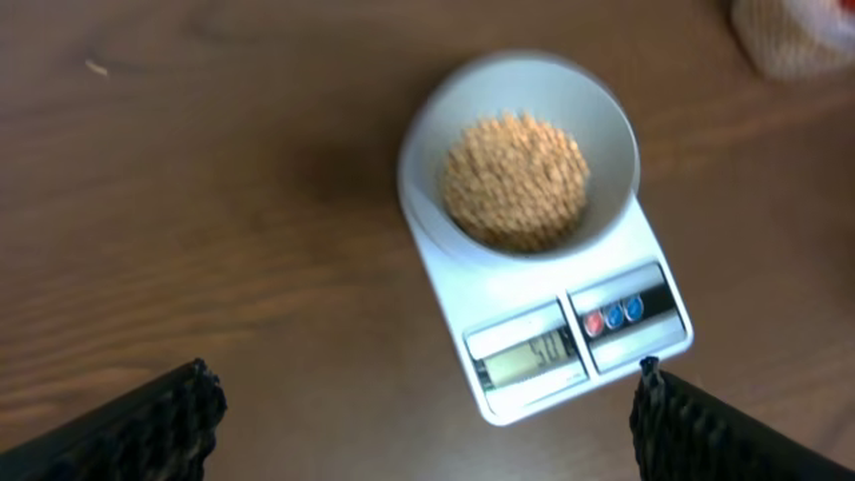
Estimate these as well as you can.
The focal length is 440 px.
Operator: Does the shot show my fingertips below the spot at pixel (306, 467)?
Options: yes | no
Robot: no
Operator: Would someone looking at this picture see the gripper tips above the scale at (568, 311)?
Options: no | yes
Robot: no
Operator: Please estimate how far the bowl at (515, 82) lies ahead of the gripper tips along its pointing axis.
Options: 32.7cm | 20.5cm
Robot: 20.5cm
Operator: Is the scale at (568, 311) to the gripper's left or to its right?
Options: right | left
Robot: right
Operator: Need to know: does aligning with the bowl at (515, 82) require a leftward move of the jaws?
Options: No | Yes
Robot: No
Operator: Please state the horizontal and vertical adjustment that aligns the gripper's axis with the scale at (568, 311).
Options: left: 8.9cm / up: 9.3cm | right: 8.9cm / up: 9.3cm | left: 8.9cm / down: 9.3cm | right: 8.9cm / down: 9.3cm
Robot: right: 8.9cm / down: 9.3cm
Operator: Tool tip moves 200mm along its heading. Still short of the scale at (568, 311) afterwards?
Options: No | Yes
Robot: No
